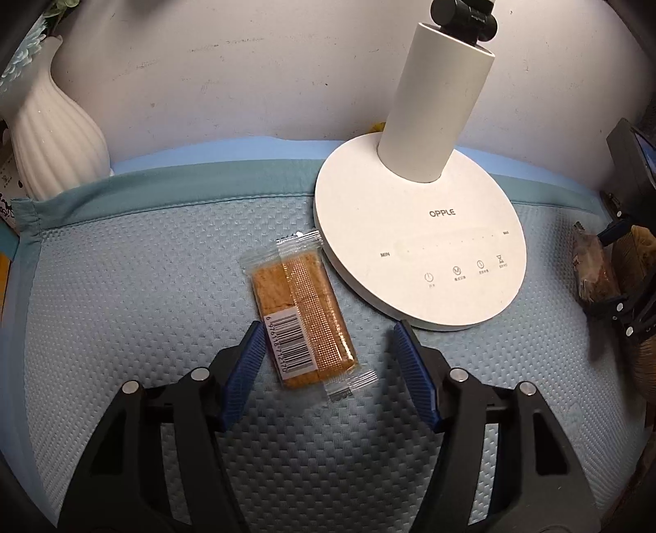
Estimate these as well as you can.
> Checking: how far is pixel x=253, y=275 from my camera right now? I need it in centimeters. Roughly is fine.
12 cm
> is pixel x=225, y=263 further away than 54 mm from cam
yes
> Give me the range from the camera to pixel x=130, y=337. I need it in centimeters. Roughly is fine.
11 cm
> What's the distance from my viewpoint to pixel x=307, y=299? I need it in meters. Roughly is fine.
0.12 m
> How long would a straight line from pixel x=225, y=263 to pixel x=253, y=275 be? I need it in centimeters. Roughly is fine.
2 cm
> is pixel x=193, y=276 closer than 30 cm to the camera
yes
